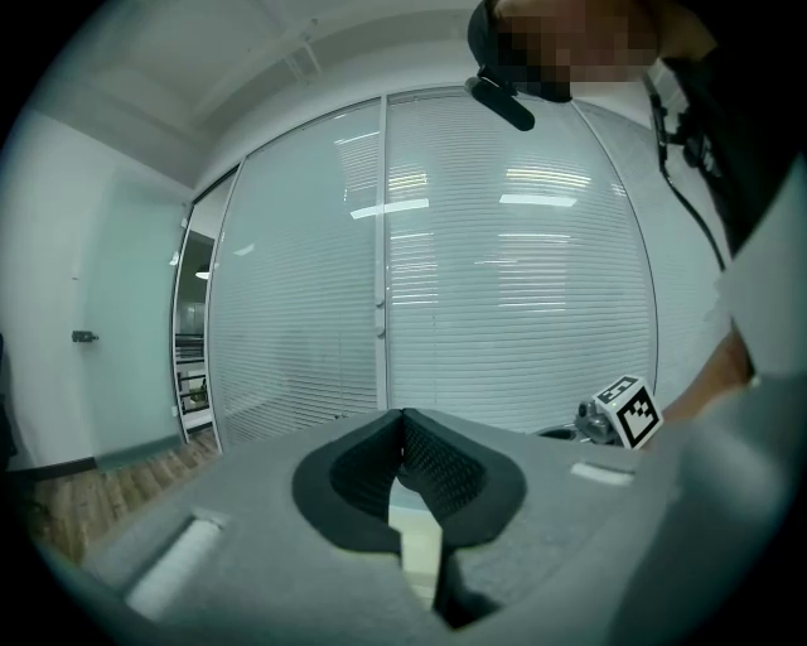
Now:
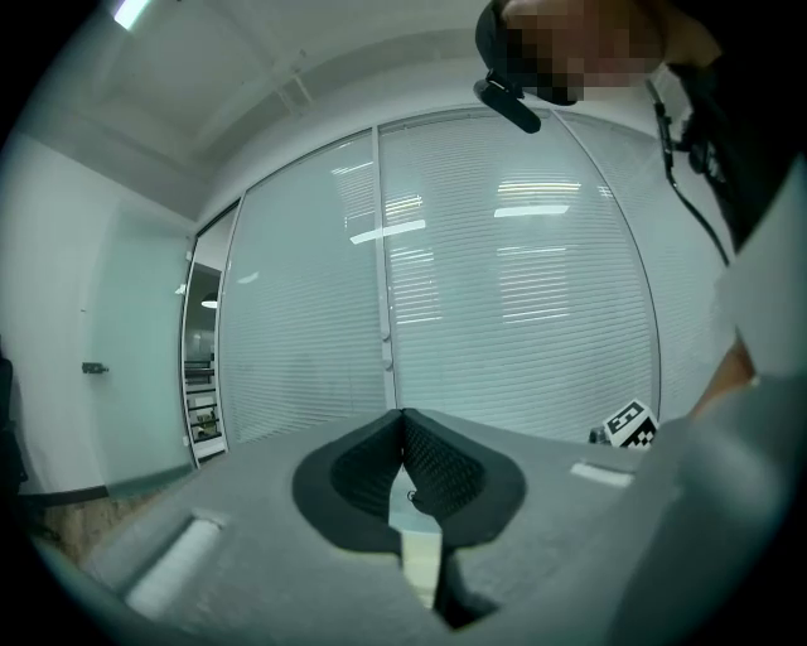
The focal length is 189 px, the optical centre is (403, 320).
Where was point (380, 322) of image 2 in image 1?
[375, 300]
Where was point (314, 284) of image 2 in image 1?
[310, 255]
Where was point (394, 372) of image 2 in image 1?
[386, 347]
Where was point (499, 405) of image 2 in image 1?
[492, 390]
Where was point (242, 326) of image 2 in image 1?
[235, 296]
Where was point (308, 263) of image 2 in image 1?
[305, 233]
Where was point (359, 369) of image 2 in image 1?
[351, 343]
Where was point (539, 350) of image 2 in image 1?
[535, 336]
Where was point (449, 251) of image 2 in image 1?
[451, 229]
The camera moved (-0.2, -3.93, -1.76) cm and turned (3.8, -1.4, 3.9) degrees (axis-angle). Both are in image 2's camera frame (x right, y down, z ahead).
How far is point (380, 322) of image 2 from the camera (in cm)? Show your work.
Match in image 1: (375, 300)
Lens distortion: small
Without the rotation = (375, 300) rotated by (-3.8, 1.4, -3.9) degrees = (379, 314)
Shift in y = 314 - 322 = -8 px, too small to triangulate
Depth ≈ 64.4 cm
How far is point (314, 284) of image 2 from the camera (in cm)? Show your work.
Match in image 1: (310, 255)
Lens distortion: too large to triangulate
Depth ≈ 75.2 cm
